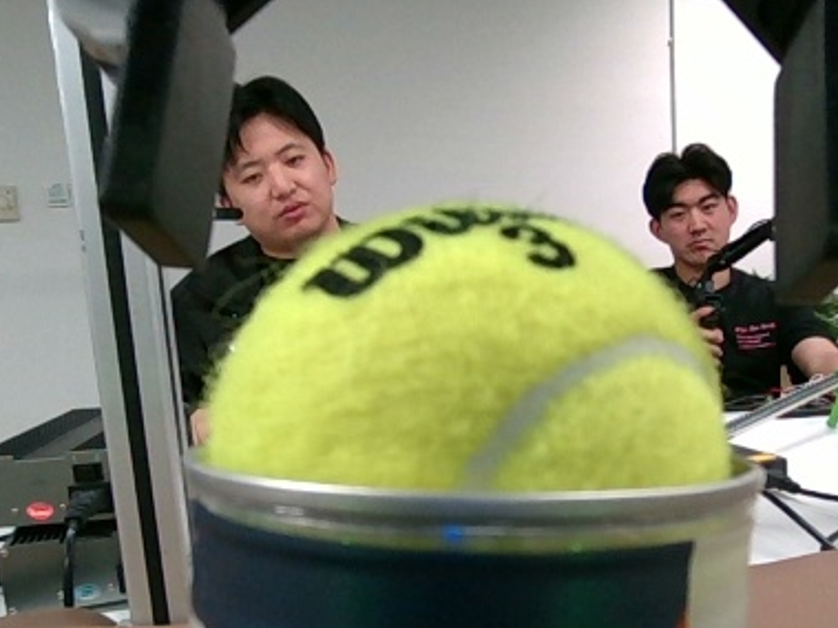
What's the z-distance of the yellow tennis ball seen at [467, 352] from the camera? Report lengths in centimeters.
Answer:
Its depth is about 8.6 cm.
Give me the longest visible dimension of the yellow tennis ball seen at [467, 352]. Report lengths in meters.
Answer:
0.056 m or so.
